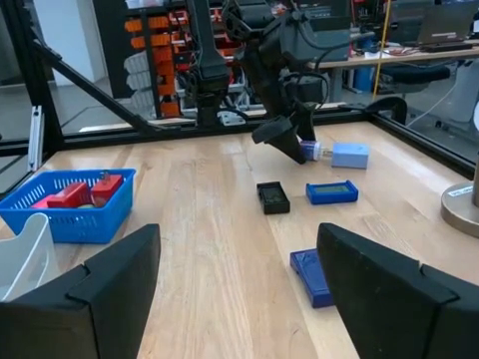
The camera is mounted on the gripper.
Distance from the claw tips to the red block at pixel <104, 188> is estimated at 0.329 meters.
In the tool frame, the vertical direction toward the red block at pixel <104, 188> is down.
